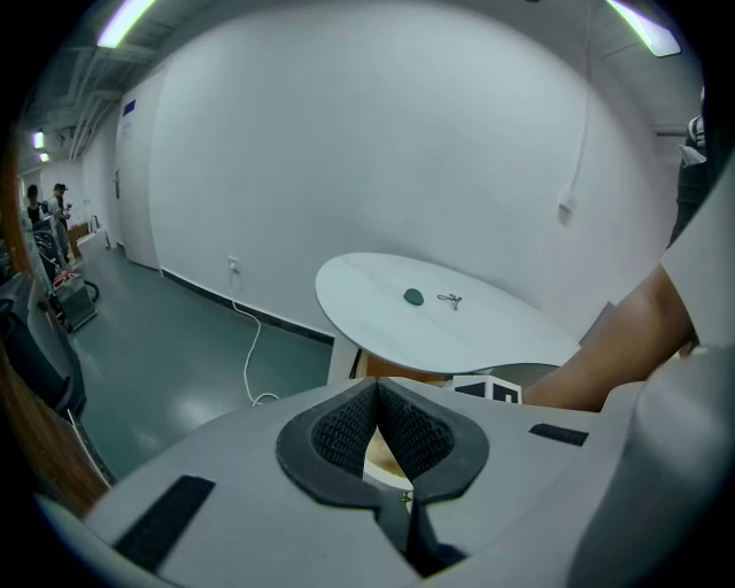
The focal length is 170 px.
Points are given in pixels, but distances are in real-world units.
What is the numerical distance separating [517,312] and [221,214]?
171.0 centimetres

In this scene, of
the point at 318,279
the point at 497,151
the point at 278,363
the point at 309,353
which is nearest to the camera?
the point at 318,279

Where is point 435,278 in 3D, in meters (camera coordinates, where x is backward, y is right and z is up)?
(-0.655, 0.256, 0.058)

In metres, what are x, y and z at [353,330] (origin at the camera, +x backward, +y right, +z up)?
(-0.311, -0.032, -0.068)

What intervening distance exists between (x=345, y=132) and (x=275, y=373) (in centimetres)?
134.1

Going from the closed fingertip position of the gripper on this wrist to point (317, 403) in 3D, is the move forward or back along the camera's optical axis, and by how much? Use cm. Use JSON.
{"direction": "back", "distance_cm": 3.9}

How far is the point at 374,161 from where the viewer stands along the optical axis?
25.76 inches

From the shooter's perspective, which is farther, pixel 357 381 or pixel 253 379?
pixel 253 379

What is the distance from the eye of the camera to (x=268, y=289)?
42.16 inches

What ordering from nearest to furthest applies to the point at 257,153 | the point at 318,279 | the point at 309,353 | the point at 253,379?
the point at 318,279 < the point at 257,153 < the point at 253,379 < the point at 309,353

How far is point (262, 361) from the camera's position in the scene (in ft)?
3.187

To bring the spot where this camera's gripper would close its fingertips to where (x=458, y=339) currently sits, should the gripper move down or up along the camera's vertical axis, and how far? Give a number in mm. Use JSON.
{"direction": "down", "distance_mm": 53}

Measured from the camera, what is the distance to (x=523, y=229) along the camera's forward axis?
674 millimetres

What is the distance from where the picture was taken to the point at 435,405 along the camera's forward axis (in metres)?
0.070

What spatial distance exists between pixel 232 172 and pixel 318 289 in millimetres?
1018

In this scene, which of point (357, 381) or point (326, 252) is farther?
point (326, 252)

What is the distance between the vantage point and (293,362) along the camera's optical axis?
1043 millimetres

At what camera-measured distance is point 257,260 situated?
0.972m

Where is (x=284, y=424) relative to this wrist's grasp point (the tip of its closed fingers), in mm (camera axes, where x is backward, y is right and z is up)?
(56, -41, 2)

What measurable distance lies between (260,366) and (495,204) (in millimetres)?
1568

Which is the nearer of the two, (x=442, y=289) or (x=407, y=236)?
(x=442, y=289)

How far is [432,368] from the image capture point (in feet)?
0.918

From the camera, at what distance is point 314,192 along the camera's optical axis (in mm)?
749

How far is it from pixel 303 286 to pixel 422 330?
838mm

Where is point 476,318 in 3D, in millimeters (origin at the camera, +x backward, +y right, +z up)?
(-472, 316, -77)

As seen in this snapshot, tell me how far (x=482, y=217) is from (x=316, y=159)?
2.702 feet

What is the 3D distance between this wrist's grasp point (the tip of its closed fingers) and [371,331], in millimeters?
212
